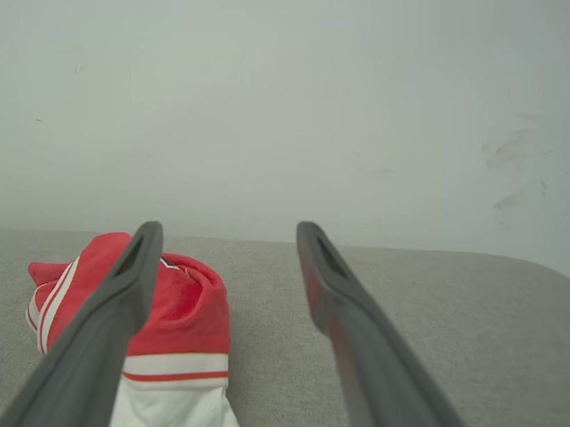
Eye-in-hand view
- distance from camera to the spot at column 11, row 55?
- Looks like 0.548 meters.
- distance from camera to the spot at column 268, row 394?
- Looks like 0.253 meters.
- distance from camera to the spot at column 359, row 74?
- Looks like 0.567 meters.
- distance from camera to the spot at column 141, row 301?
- Looks like 0.080 meters.
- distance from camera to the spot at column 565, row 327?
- Looks like 0.363 meters.
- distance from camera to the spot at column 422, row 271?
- Looks like 0.442 meters.
